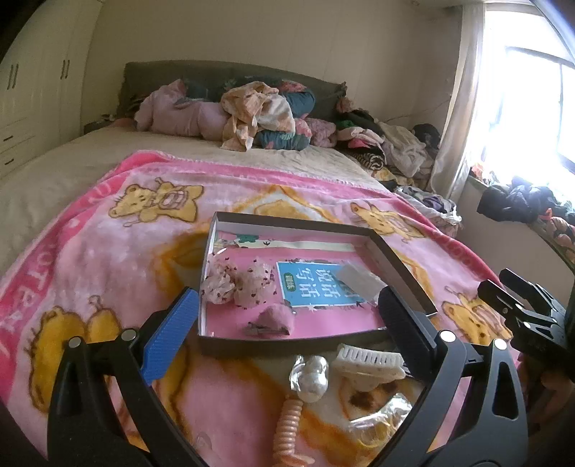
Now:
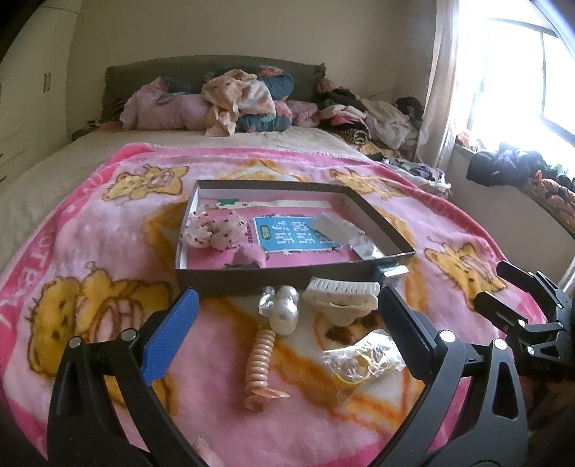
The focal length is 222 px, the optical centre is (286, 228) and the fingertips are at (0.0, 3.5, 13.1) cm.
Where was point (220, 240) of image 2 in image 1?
[245, 299]
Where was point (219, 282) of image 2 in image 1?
[243, 346]
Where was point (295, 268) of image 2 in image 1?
[326, 337]
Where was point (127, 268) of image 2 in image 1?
[137, 314]
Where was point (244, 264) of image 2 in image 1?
[272, 329]
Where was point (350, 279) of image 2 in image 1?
[378, 348]
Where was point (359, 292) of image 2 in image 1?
[388, 364]
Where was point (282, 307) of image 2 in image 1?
[313, 382]
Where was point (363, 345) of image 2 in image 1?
[384, 411]
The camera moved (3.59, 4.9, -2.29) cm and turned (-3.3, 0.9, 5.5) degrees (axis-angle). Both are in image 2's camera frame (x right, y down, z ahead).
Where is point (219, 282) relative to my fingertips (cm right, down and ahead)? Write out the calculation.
In image 1: (243, 346)
Lens distortion: too large to triangulate
Estimated depth ≈ 20.4 cm
Right of the camera ≈ -6.5 cm
Down from the camera ≈ 5.2 cm
Offset = (right, down, depth) - fingertips = (-6.5, 5.2, 20.4) - (0.0, 3.5, 13.1) = (-6.5, 1.7, 7.3) cm
Between the fingers? no
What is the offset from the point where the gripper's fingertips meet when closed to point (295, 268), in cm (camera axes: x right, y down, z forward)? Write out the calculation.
In image 1: (326, 337)
Lens distortion: too large to triangulate
Estimated depth ≈ 21.8 cm
Right of the camera = (x - centre x) · depth / focal length = (295 - 286) · 21.8 / 222 = 0.9 cm
Down from the camera = (y - centre y) · depth / focal length = (268 - 228) · 21.8 / 222 = 3.9 cm
Offset = (right, down, depth) - fingertips = (0.9, 3.9, 21.8) - (0.0, 3.5, 13.1) = (0.9, 0.4, 8.7) cm
Between the fingers? no
